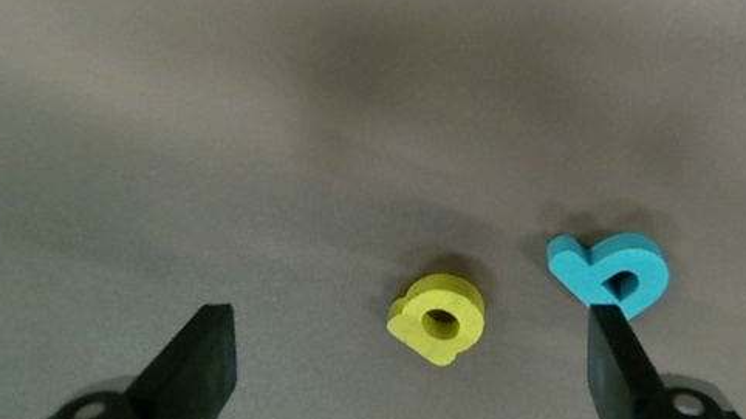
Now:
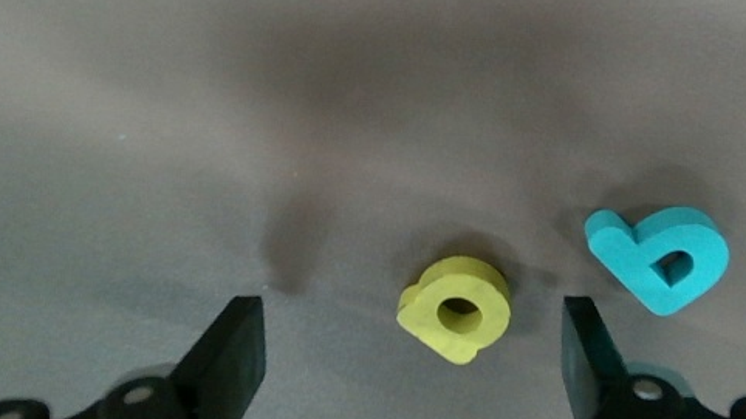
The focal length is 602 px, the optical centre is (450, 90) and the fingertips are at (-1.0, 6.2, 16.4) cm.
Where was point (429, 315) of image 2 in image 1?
[414, 323]
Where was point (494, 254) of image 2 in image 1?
[470, 271]
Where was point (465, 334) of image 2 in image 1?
[445, 340]
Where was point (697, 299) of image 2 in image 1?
[641, 312]
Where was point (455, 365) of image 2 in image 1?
[438, 367]
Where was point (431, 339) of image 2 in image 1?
[416, 344]
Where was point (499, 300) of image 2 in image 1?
[474, 312]
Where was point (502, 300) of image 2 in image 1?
[476, 312]
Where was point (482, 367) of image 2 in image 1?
[461, 368]
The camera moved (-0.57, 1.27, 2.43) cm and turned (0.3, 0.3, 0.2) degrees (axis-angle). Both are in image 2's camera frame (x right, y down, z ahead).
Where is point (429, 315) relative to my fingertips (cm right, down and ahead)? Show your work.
Match in image 1: (414, 323)
Lens distortion: small
Without the rotation = (414, 323) rotated by (-0.3, -0.3, -0.2) degrees = (412, 327)
Shift in x = 412 − 429 = -17 px
Pixels from centre = 412 − 450 = -38 px
Depth = (focal length × move right − pixels from centre × move ahead) / shift = (602 × (-0.57) − (-38) × 2.43) / (-17) = (-343.14 − (-92.34)) / (-17) = -250.8 / (-17) = 14.8 cm
Right of the camera = (x − centre x) × depth / focal length = (429 − 450) × 14.8 / 602 = -0.5 cm
Down from the camera = (y − centre y) × depth / focal length = (315 − 90) × 14.8 / 602 = 5.5 cm
Offset = (right, down, depth) − fingertips = (-0.5, 5.5, 14.8) − (-1.0, 6.2, 16.4) = (0.5, -0.7, -1.6) cm
Would closing now pinch that exact spot? yes
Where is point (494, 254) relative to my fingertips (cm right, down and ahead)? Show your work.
Match in image 1: (470, 271)
Lens distortion: small
Without the rotation = (470, 271) rotated by (-0.3, -0.3, -0.2) degrees = (468, 274)
Shift in x = 468 − 494 = -26 px
Pixels from centre = 468 − 450 = 18 px
Depth = (focal length × move right − pixels from centre × move ahead) / shift = (602 × (-0.57) − 18 × 2.43) / (-26) = (-343.14 − 43.74) / (-26) = -386.88 / (-26) = 14.9 cm
Right of the camera = (x − centre x) × depth / focal length = (494 − 450) × 14.9 / 602 = 1.1 cm
Down from the camera = (y − centre y) × depth / focal length = (254 − 90) × 14.9 / 602 = 4.1 cm
Offset = (right, down, depth) − fingertips = (1.1, 4.1, 14.9) − (-1.0, 6.2, 16.4) = (2.1, -2.1, -1.5) cm
Would closing now pinch that exact spot? no
